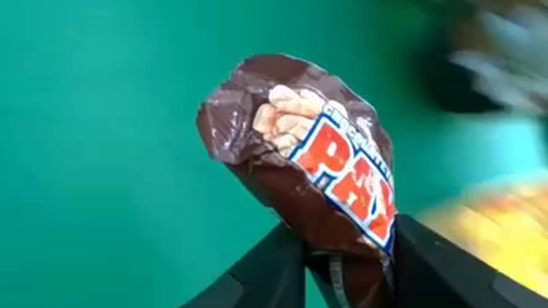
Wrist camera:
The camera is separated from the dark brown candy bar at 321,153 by 8.3 centimetres.
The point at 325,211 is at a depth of 8.3 centimetres.
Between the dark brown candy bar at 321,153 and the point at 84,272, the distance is 16.8 centimetres.
